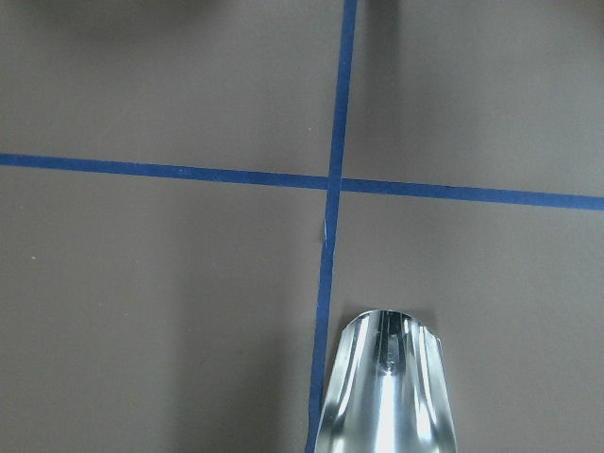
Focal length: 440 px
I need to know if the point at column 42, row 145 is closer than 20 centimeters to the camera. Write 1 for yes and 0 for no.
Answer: 0
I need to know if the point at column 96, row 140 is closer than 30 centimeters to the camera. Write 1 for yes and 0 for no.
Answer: 0
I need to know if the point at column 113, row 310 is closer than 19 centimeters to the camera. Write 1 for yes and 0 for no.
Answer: 0
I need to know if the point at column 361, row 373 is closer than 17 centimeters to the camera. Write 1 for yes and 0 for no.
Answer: 0
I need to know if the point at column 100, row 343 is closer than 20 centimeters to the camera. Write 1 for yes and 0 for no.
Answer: 0
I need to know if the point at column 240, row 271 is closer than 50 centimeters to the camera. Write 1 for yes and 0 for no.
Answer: 1
